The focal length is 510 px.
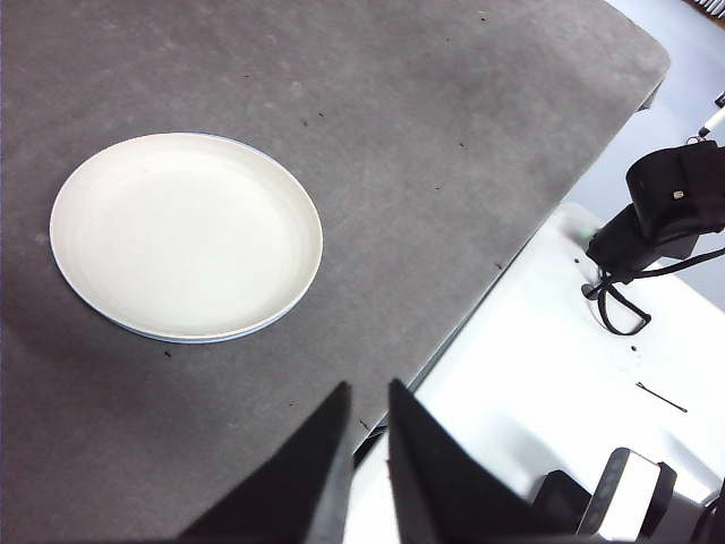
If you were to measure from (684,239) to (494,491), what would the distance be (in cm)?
46.8

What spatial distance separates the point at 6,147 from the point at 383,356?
360 mm

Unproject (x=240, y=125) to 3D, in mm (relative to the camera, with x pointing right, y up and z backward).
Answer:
(-130, 147, -513)

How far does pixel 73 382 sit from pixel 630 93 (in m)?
0.79

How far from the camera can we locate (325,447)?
8.9cm

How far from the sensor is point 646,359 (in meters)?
0.51

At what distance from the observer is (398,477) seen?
102 millimetres

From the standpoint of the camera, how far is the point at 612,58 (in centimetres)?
79.4

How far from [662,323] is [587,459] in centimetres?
18.9

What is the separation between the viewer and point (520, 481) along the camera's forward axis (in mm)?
415

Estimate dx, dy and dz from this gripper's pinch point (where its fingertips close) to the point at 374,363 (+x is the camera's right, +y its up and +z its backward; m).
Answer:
(0.002, -0.047, -0.308)

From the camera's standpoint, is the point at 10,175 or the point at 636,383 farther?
the point at 636,383

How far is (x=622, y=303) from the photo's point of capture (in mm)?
538

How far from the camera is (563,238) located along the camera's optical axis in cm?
56.4

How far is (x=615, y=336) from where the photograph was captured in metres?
0.52

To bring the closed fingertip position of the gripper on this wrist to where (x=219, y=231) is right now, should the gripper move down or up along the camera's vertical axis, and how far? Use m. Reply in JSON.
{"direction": "up", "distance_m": 0.065}

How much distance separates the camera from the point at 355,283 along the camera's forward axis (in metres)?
0.46

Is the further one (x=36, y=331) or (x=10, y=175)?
(x=10, y=175)

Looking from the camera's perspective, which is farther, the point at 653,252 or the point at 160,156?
the point at 653,252

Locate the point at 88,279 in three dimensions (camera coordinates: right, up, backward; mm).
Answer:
(-215, -5, -393)

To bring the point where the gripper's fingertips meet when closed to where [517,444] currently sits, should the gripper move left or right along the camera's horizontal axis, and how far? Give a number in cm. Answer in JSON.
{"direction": "right", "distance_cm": 12.0}

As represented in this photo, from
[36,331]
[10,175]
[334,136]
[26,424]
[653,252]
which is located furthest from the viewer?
[334,136]

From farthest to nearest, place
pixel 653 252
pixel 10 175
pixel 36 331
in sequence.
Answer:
pixel 653 252 > pixel 10 175 > pixel 36 331

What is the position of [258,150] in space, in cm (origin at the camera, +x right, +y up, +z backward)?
(-11.0, 12.0, -50.3)

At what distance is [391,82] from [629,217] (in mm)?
307

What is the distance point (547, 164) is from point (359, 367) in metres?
0.37

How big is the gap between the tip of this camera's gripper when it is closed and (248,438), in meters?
0.28
